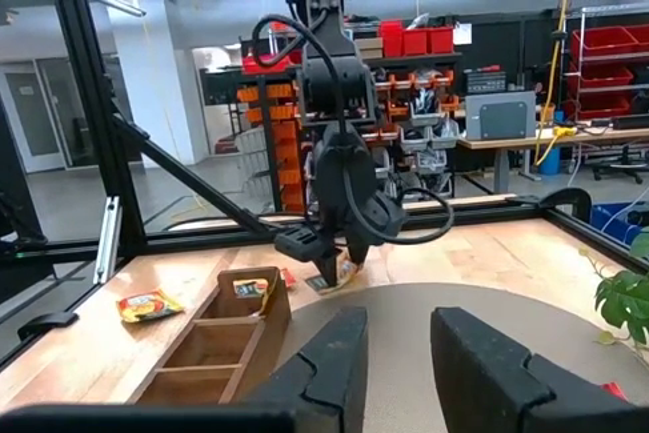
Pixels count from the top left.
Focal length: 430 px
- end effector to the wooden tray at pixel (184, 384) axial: 18.2 cm.
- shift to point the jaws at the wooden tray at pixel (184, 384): Left: 14.8 cm, down: 16.8 cm.
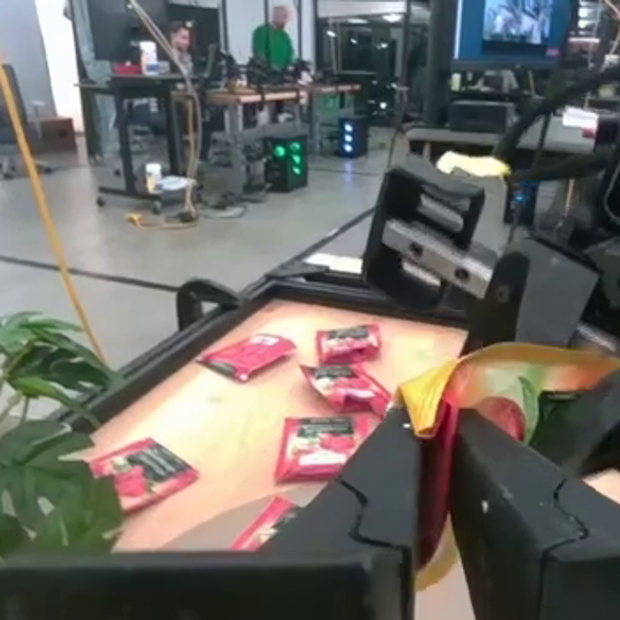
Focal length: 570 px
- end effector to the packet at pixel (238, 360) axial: 38.5 cm.
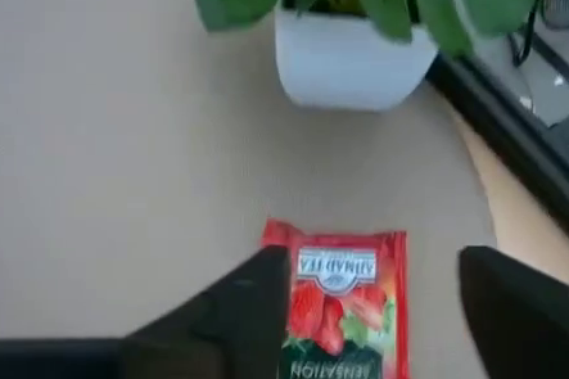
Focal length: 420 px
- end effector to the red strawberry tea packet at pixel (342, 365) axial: 3.1 cm.
